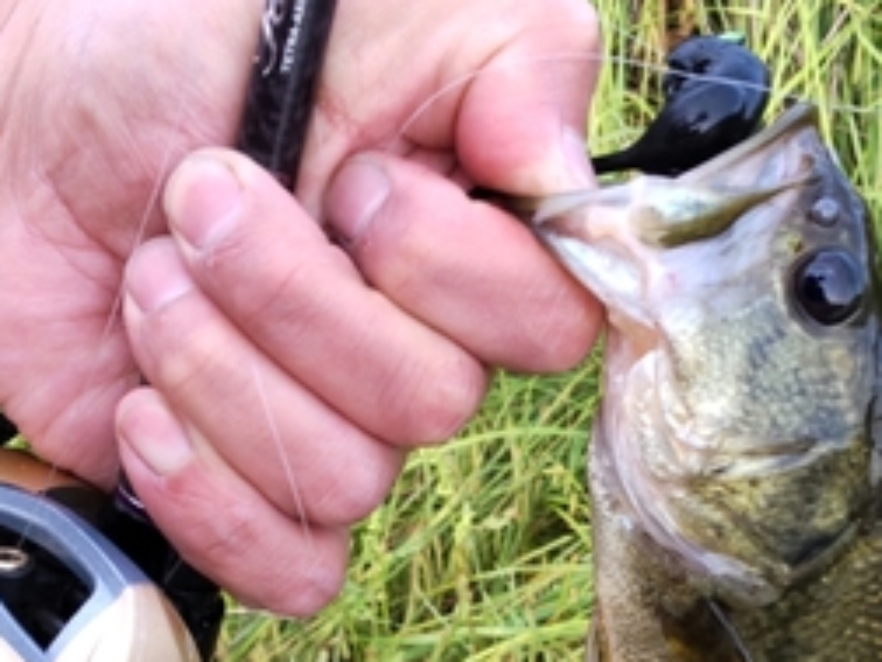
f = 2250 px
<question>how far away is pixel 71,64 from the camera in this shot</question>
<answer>Looks like 0.566 m.</answer>
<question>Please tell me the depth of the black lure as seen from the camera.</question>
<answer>Approximately 0.493 m.</answer>
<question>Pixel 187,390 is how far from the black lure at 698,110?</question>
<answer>Estimated: 0.134 m.</answer>
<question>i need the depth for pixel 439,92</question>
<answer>Somewhere near 0.523 m.</answer>
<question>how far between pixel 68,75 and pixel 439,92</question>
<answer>~0.105 m</answer>
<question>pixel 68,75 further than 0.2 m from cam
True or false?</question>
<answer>true</answer>
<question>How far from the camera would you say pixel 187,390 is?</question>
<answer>0.525 m, roughly.</answer>
